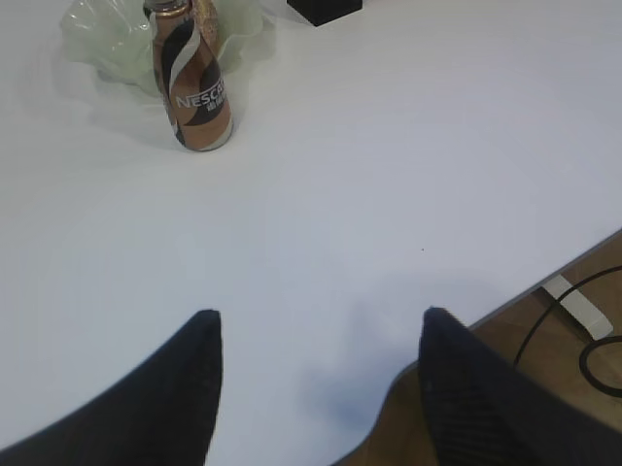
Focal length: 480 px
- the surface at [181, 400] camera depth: 89 millimetres
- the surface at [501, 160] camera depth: 448 millimetres
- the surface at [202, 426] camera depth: 103 millimetres
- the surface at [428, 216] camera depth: 412 millimetres
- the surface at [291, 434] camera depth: 313 millimetres
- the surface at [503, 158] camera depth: 448 millimetres
